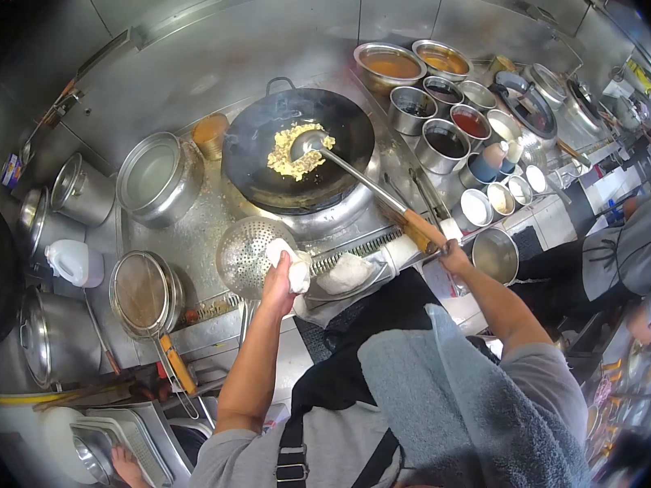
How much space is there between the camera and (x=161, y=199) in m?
0.738

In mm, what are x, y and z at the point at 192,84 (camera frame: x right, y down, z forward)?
(-612, -732, 850)

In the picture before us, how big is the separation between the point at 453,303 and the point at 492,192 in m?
0.936

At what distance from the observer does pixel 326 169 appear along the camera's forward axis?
0.743 m

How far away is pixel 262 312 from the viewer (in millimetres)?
439

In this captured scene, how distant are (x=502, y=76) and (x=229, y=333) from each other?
1.787 meters

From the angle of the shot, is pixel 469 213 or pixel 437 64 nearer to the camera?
pixel 469 213

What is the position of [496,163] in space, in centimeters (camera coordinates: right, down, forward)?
(54.8, -26.1, 63.7)

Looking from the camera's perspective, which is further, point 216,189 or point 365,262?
point 216,189

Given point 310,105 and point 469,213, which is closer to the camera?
point 469,213

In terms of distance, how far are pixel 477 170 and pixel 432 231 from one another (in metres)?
0.380

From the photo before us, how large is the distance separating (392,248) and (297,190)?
330 millimetres

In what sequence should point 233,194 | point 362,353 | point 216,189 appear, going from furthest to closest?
point 216,189 → point 233,194 → point 362,353

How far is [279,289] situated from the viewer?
45.6cm

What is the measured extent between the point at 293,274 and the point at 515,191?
0.864m

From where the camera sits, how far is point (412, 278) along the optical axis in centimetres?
80.1

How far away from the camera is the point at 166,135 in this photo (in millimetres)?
746

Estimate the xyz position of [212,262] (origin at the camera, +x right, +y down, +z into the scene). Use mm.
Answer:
(-387, 62, 793)

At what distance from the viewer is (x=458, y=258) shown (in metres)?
0.549

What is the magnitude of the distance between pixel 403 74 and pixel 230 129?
92.4 centimetres

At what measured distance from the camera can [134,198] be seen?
29.52 inches

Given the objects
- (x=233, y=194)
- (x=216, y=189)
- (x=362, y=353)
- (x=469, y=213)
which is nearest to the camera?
(x=362, y=353)

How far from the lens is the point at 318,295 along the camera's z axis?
69.6 cm
